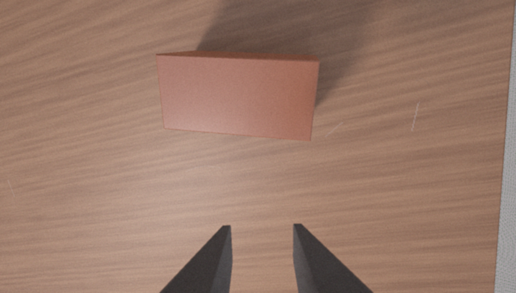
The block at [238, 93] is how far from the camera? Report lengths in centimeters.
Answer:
12.8 cm.
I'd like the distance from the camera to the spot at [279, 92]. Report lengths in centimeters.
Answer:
12.5 cm.
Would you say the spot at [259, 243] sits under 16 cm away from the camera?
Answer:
No.
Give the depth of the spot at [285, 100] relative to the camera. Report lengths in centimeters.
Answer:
12.6 cm.
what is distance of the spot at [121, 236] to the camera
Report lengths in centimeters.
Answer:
25.2 cm.
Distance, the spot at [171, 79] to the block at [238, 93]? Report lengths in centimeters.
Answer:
3.5 cm.
